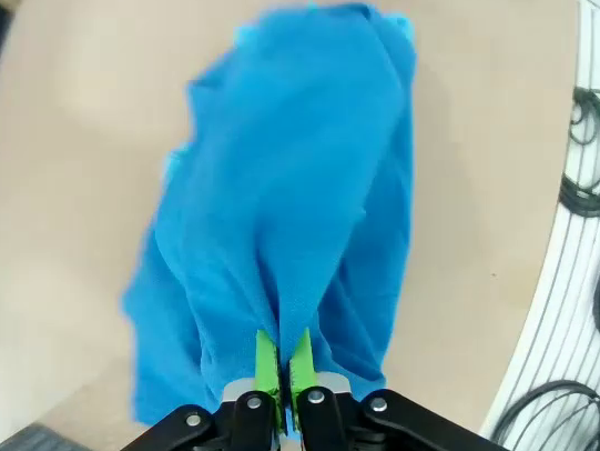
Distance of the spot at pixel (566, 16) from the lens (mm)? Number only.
321
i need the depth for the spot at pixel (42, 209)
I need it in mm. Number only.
337
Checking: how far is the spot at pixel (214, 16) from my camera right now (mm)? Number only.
322
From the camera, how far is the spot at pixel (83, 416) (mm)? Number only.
355
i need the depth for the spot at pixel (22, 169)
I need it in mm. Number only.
334
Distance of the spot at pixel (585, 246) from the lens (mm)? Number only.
481
